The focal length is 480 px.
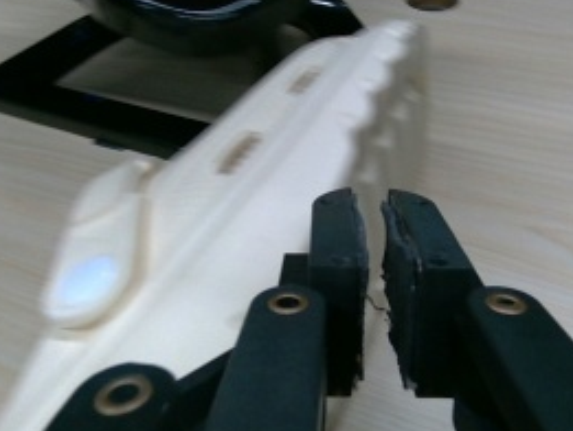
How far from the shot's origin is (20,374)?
0.693 ft

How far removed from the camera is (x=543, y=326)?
0.207 feet

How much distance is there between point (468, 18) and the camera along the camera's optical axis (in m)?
0.391

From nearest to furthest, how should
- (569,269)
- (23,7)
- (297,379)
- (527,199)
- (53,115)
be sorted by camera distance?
(297,379), (569,269), (527,199), (53,115), (23,7)

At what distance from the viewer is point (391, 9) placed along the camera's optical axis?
0.414m

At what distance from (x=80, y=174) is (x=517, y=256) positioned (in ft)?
0.818

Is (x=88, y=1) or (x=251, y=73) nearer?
(x=88, y=1)

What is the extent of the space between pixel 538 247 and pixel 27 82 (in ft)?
1.173

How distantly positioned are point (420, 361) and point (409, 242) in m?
0.020

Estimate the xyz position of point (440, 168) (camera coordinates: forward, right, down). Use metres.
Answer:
(0.269, 0.089, -0.027)

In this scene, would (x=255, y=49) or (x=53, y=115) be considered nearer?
(x=255, y=49)

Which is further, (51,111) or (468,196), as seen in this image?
(51,111)

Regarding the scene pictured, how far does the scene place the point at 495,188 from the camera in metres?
0.253

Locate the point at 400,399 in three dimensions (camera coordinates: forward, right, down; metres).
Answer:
(0.184, 0.044, 0.071)

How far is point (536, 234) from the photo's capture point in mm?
229

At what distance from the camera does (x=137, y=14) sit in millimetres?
203

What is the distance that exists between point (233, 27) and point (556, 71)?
0.826 feet

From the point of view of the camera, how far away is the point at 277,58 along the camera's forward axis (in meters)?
0.220

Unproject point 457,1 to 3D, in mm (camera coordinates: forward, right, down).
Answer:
(414, 156, -195)

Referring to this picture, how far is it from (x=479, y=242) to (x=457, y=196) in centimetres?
3.3

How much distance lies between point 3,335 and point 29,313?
0.043 ft

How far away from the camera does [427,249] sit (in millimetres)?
79

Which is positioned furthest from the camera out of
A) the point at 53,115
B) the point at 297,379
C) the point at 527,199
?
the point at 53,115
